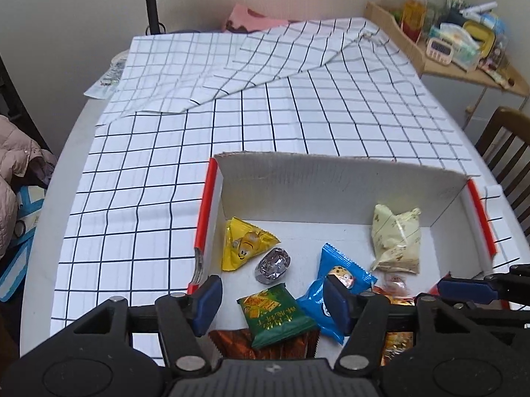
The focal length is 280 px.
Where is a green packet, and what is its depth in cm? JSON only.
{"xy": [276, 313], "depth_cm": 22.7}
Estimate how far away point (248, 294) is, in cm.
29.0
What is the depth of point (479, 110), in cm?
68.8
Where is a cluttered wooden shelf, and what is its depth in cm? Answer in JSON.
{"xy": [458, 41], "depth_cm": 56.3}
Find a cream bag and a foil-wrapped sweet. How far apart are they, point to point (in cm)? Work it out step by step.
Cream bag: pixel (397, 240), depth ≈ 28.1 cm
Foil-wrapped sweet: pixel (273, 266), depth ≈ 27.7 cm
Gap in the image plane ≈ 13.7 cm
Depth gap = 28.1 - 27.7 = 0.4 cm
Total distance = sqrt(gap in the image plane^2 + depth gap^2) = sqrt(13.7^2 + 0.4^2) = 13.7 cm
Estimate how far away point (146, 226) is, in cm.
32.9
